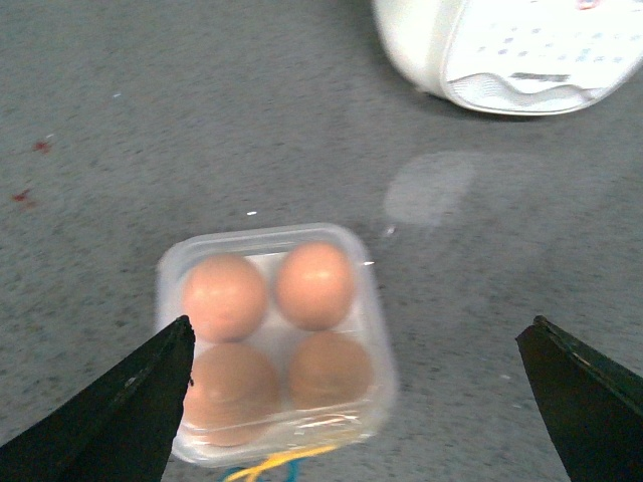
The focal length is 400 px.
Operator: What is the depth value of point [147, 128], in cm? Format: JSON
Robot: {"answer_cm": 30.1}
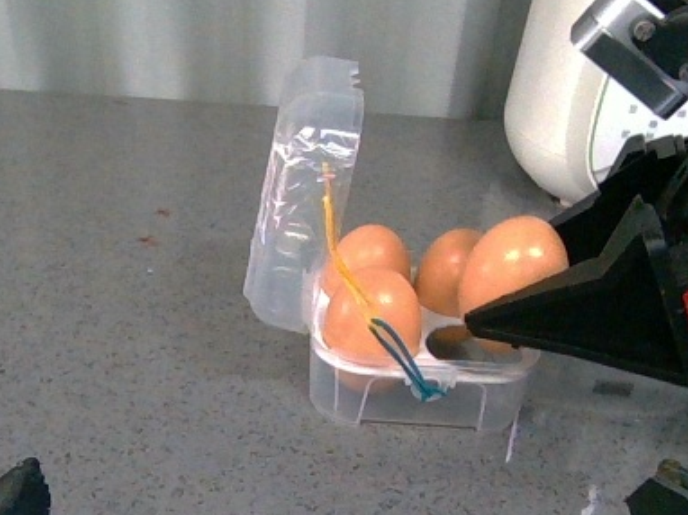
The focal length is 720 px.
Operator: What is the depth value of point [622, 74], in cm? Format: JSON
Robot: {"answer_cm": 25.3}
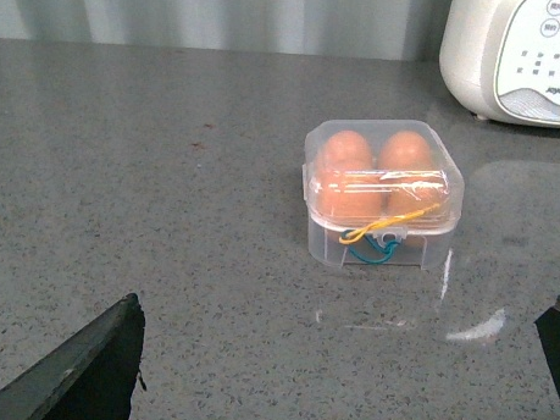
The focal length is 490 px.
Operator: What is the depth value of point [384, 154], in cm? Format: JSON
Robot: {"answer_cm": 34.0}
